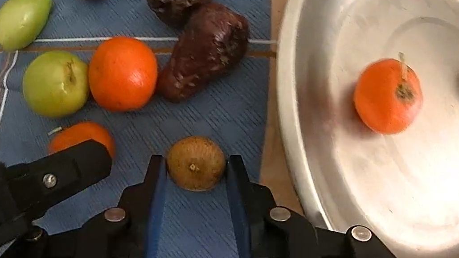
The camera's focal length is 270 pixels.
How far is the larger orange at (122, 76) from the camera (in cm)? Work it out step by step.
Real size ≈ 3.7 cm
Edge pixels: (122, 36), (122, 111)
Size in the image = 111 − 36 = 75 px
Distance = focal length × real size ÷ size in the image = 270 × 3.7 ÷ 75 = 13.3 cm
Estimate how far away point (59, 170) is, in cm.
8.8
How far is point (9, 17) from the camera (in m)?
0.158
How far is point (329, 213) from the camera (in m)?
0.090
